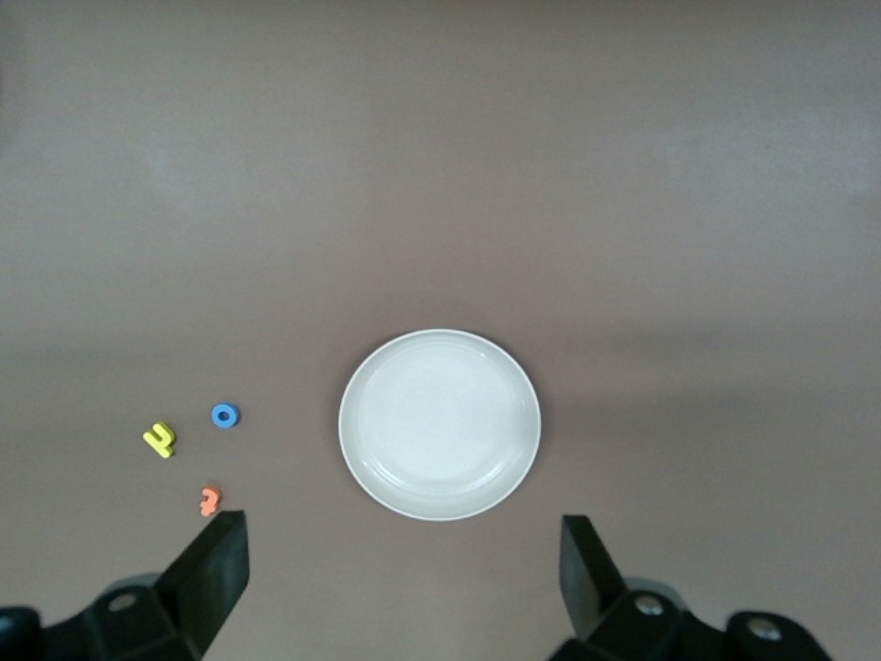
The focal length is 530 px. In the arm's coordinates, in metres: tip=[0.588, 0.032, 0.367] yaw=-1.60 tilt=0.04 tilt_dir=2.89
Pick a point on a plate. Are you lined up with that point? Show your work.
Plate: at (438, 412)
Where the gripper would land: (432, 336)
Gap right in the picture ≈ 0.004 m
Gap up in the picture ≈ -0.080 m
Picture right, in the arm's axes = (cos(yaw), sin(yaw)) = (cos(-1.60), sin(-1.60)) = (-0.029, -1.000)
Picture up, in the arm's axes = (-sin(yaw), cos(yaw)) = (1.000, -0.029)
Move = gap right × picture right + gap up × picture up = 0.004 × (-0.029, -1.000) + (-0.080) × (1.000, -0.029) = (-0.080, -0.002) m
Target = tip + move = (0.588, 0.032) + (-0.080, -0.002) = (0.508, 0.030) m
Distance to move = √((-0.080)² + (-0.002)²) = 0.080 m
Lined up (within 0.02 m)? 0.080 ≥ 0.02, so no
